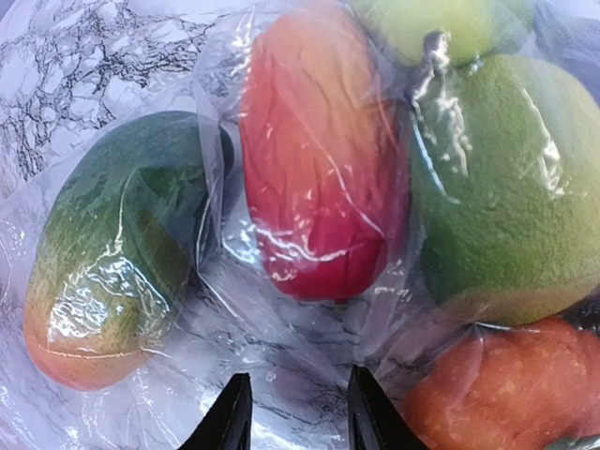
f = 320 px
Depth comparison between the point at [133, 314] and the point at [150, 420]: which is farther?
the point at [150, 420]
Let me know the depth of the point at [246, 423].
approx. 8.3cm
How far off is the point at [320, 81] from whoever took this picture?
approx. 8.2cm
